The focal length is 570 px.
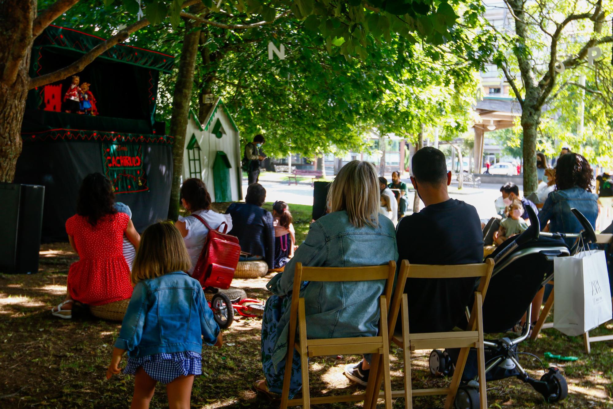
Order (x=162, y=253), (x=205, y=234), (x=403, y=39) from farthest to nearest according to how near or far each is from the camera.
(x=403, y=39) → (x=205, y=234) → (x=162, y=253)

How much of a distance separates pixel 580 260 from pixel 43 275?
242 inches

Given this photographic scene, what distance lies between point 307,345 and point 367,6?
8.50 feet

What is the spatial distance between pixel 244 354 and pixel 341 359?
2.50ft

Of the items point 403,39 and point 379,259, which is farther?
point 403,39

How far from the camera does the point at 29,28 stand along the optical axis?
18.1ft

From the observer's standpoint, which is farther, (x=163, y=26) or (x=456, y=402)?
(x=163, y=26)

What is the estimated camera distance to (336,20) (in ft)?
13.2

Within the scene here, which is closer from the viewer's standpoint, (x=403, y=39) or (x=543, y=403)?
(x=543, y=403)

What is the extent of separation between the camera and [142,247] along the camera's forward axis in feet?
9.29

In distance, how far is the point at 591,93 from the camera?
36.6 feet

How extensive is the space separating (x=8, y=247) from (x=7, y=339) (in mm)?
747

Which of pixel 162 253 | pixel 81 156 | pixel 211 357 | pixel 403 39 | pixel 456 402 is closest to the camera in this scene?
pixel 162 253

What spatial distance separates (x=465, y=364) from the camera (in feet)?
11.3

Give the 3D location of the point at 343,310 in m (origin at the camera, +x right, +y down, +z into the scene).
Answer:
(0.20, 0.56, 3.02)

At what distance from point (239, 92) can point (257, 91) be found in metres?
0.53

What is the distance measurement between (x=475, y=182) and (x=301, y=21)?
70.8 ft

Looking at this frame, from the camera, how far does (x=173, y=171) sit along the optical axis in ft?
35.7

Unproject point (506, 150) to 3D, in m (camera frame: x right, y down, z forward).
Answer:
(23.04, -6.18, 65.44)

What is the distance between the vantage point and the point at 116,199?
9.30m

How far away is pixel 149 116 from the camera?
10.5 m

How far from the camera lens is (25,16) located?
18.1 feet

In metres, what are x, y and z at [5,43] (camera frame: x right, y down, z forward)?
(-2.95, -1.57, 5.57)
